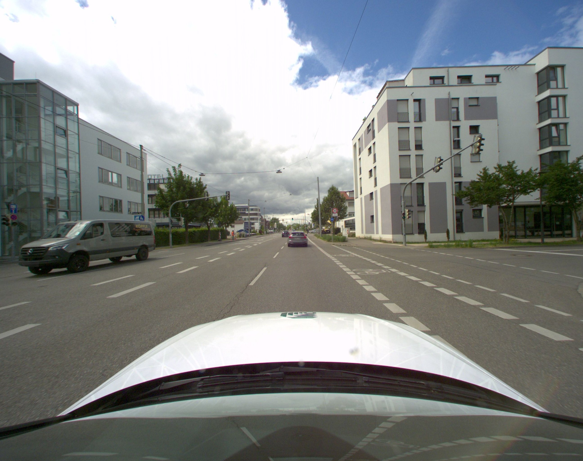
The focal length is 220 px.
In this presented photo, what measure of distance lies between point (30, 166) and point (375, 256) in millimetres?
31510

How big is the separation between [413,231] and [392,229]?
7.22ft

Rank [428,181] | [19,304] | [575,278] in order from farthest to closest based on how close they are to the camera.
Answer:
[428,181]
[575,278]
[19,304]

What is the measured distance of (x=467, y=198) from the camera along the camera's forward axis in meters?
18.5

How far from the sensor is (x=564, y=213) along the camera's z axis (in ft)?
73.8

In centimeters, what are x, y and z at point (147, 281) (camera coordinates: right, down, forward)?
(-464, 160, 682)

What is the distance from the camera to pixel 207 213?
3440 cm

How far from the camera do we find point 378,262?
9.72 meters

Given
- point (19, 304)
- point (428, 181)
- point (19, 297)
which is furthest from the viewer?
point (428, 181)

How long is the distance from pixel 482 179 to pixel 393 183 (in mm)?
7207

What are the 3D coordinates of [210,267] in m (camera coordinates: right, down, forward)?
(-3.53, 1.58, 9.09)

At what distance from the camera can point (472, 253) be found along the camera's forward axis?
12.3 m

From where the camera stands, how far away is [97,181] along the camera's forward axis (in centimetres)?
2790

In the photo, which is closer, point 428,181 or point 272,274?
point 272,274

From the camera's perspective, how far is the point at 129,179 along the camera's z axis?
3341cm

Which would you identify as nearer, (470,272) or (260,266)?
(470,272)

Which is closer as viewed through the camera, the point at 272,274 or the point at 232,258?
the point at 272,274

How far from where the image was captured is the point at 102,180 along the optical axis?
32.1 metres

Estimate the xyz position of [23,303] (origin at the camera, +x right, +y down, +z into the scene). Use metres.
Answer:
(-6.07, 1.64, 4.86)

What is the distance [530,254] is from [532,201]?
601 inches

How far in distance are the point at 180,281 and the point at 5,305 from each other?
11.2 feet

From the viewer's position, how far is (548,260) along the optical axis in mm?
9320

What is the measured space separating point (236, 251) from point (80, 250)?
8300 millimetres
